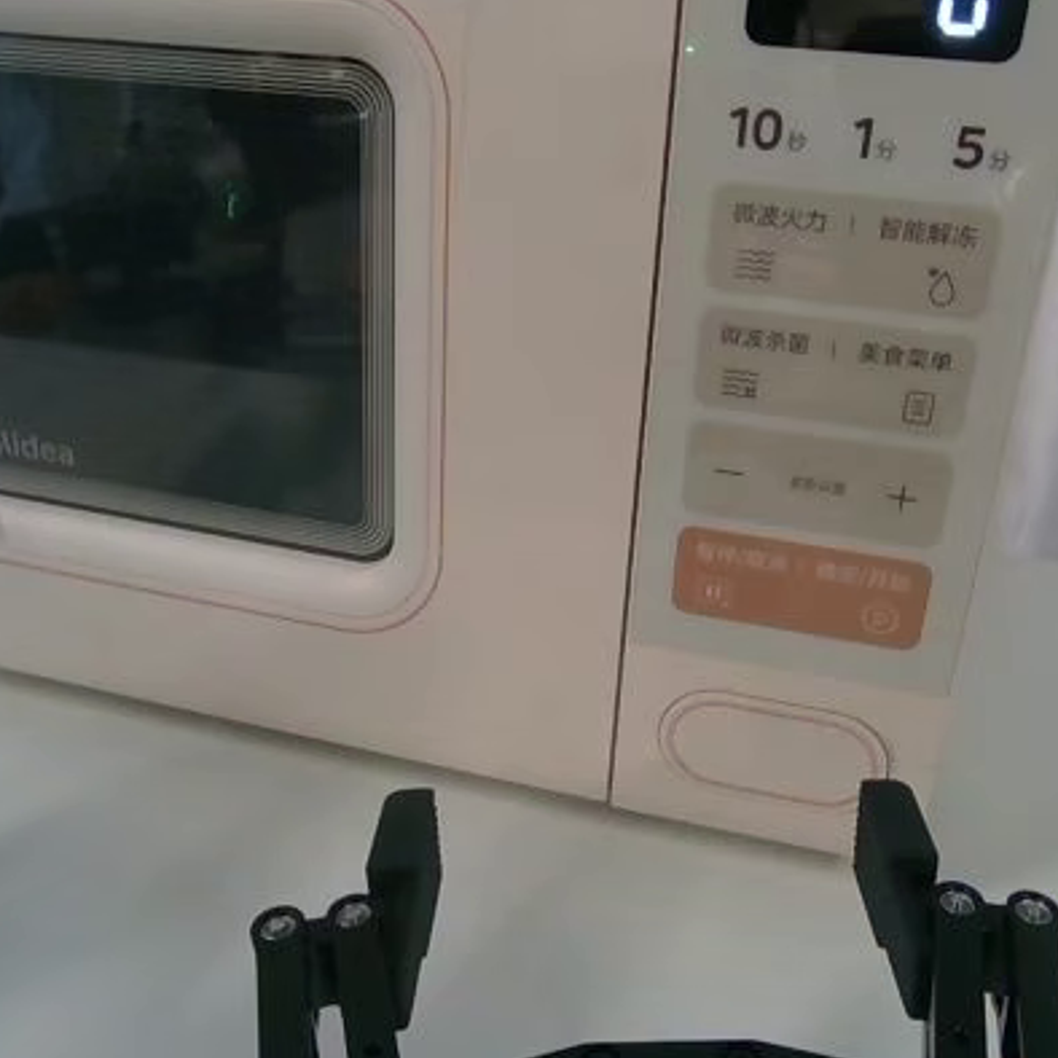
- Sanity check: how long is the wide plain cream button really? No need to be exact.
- Roughly 0.06 m.
